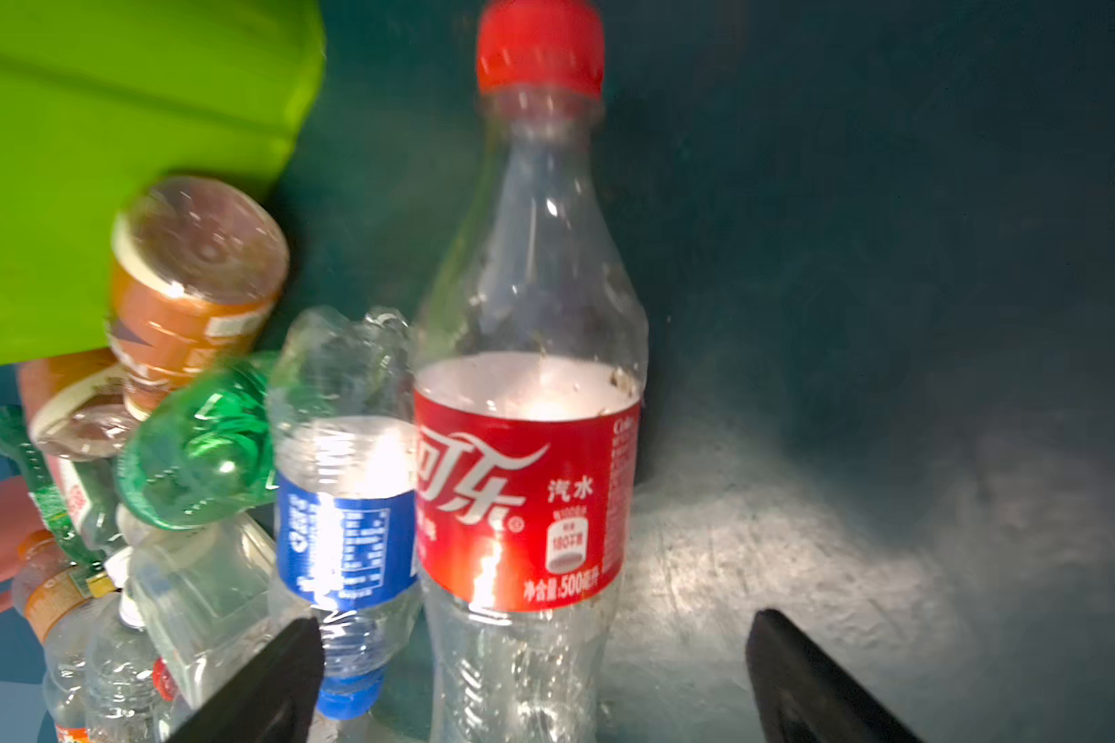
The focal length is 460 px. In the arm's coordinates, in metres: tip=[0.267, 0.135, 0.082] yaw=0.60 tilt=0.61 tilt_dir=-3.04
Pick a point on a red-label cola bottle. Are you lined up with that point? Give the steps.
Red-label cola bottle: at (526, 482)
Where the gripper would land if lowered straight down: (552, 592)
Gap right in the picture ~ -0.005 m
Gap up in the picture ~ 0.026 m
Picture right, in the arm's axes = (cos(yaw), sin(yaw)) = (cos(0.60), sin(0.60)) = (0.825, 0.565)
Picture up, in the arm's axes = (-sin(yaw), cos(yaw)) = (-0.565, 0.825)
Move = gap right * picture right + gap up * picture up = -0.005 * (0.825, 0.565) + 0.026 * (-0.565, 0.825) = (-0.019, 0.019) m
Goal = tip + move = (0.267, 0.135) + (-0.019, 0.019) = (0.248, 0.154) m
Distance to move = sqrt((-0.019)**2 + 0.019**2) = 0.027 m
Lined up (within 0.02 m)? 0.027 >= 0.02, so no
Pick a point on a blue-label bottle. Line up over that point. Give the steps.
Blue-label bottle: at (344, 533)
Where the gripper would land if lowered straight down: (552, 592)
Gap right in the picture ~ -0.076 m
Gap up in the picture ~ -0.006 m, after correcting for the viewing angle (in raw pixels, the point is above the landing spot)
Picture right, in the arm's axes = (cos(yaw), sin(yaw)) = (cos(0.60), sin(0.60)) = (0.825, 0.565)
Picture up, in the arm's axes = (-sin(yaw), cos(yaw)) = (-0.565, 0.825)
Move = gap right * picture right + gap up * picture up = -0.076 * (0.825, 0.565) + (-0.006) * (-0.565, 0.825) = (-0.059, -0.048) m
Goal = tip + move = (0.267, 0.135) + (-0.059, -0.048) = (0.208, 0.087) m
Distance to move = sqrt((-0.059)**2 + (-0.048)**2) = 0.076 m
Lined up to begin with (within 0.02 m)? 0.076 >= 0.02, so no
